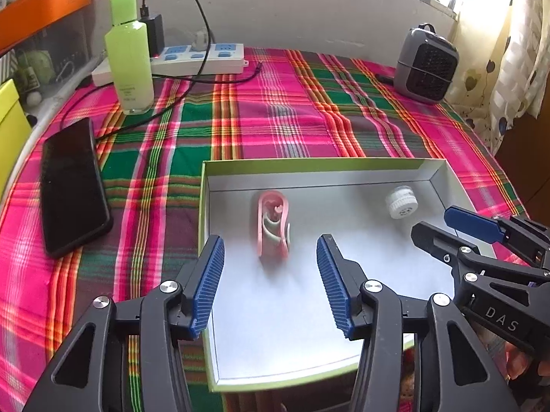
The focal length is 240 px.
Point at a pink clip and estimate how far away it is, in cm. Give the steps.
Location: (273, 227)
Edges: (273, 190), (273, 251)
Size in the image = 251 − 190 = 61 px
True size ≈ 4.5 cm
Depth = focal length × true size / size in the image = 240 × 4.5 / 61 = 17.7 cm
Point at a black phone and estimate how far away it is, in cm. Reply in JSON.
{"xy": [75, 213], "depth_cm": 15.1}
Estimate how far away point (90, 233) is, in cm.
14.5
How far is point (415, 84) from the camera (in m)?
0.337
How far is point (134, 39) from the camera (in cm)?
18.8
